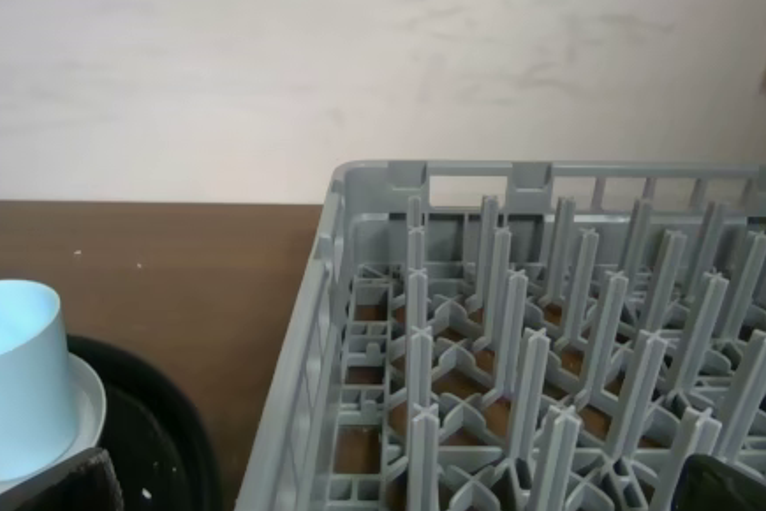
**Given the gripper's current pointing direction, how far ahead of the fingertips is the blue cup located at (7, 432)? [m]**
0.142 metres

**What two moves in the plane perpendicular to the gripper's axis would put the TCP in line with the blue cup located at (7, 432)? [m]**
0.183 metres to the left, then 0.112 metres down

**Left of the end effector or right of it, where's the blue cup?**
left

